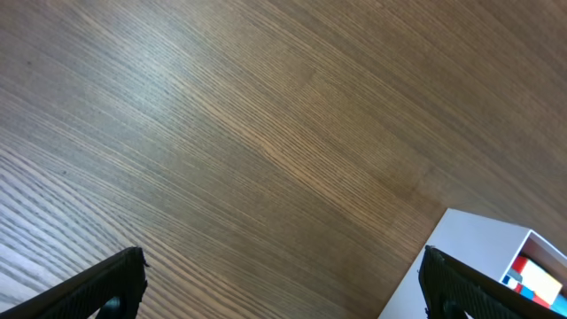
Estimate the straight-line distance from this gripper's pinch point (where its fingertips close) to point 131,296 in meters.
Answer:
0.047

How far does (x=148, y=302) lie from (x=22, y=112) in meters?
0.200

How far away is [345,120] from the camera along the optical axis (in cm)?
29.6

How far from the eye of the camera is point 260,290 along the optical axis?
284 millimetres

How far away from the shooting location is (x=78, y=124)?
0.821ft

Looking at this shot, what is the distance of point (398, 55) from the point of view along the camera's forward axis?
1.001 ft

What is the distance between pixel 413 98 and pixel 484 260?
0.169 m

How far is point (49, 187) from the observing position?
24.7 cm

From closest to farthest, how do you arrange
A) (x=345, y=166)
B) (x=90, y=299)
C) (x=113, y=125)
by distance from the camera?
(x=90, y=299) → (x=113, y=125) → (x=345, y=166)

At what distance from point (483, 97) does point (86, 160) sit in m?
0.416

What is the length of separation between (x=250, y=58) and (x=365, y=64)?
119mm

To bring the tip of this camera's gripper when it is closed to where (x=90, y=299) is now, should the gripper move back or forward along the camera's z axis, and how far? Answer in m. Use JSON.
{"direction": "back", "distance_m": 0.026}

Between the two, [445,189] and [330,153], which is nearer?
[330,153]

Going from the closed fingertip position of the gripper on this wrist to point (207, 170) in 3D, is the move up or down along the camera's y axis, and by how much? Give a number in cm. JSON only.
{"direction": "up", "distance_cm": 2.4}

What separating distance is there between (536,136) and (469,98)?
0.104 m

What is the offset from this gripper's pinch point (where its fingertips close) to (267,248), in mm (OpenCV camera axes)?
(-16, 53, 189)

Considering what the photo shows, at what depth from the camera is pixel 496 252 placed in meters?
0.241

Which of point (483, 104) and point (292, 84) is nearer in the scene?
point (292, 84)

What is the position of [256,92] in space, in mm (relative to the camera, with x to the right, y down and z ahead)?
(-27, -66, 278)

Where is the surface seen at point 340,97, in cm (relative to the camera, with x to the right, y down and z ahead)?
(5.8, -6.5, 29.4)

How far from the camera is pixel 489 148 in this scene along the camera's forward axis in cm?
32.9

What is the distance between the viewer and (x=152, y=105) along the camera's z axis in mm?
261

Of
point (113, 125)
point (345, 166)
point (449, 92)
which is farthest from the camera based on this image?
point (449, 92)

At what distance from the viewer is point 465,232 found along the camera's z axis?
280 mm

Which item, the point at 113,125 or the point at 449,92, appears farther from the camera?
the point at 449,92

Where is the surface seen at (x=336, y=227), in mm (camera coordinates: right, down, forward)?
(53, 69, 296)

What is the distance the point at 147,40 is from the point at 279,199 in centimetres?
19.2
